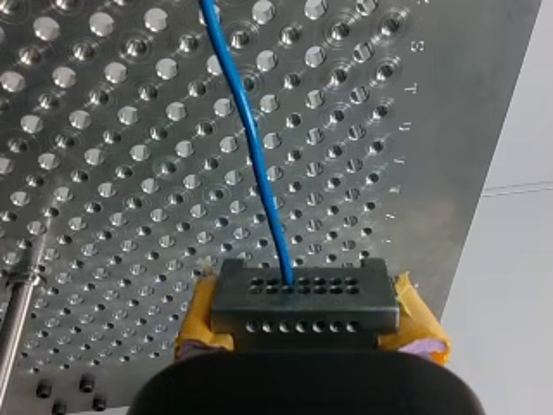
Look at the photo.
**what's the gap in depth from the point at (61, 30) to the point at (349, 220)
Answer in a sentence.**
My estimate is 89 millimeters.

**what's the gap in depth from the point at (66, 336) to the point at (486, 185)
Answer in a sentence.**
My estimate is 896 millimeters.

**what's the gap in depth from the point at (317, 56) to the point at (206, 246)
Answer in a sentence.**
My estimate is 73 millimeters.

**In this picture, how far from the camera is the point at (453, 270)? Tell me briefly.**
About 330 millimeters from the camera.

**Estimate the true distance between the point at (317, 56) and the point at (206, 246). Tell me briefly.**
About 125 millimeters, straight-line.

